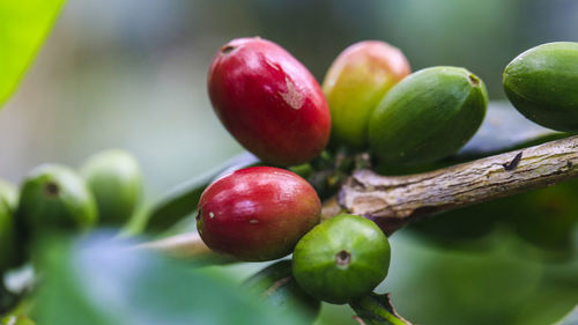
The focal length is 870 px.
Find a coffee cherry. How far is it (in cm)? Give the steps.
Pixel: (268, 102)
Endpoints: (222, 47), (316, 155)
Size in pixels = √((316 − 222)² + (155 − 47)²) = 143 px
Real size ≈ 1.6 cm
Distance = focal length × real size ÷ size in pixels = 870 × 1.6 ÷ 143 = 9.7 cm
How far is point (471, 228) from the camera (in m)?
0.12
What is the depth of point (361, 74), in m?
0.11
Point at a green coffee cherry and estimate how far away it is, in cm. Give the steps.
Pixel: (428, 116)
Endpoints: (370, 149), (482, 83)
Size in pixels = √((482 − 370)² + (149 − 83)²) = 130 px
Real size ≈ 1.5 cm
Distance = focal length × real size ÷ size in pixels = 870 × 1.5 ÷ 130 = 10.0 cm
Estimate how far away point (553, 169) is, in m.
0.09
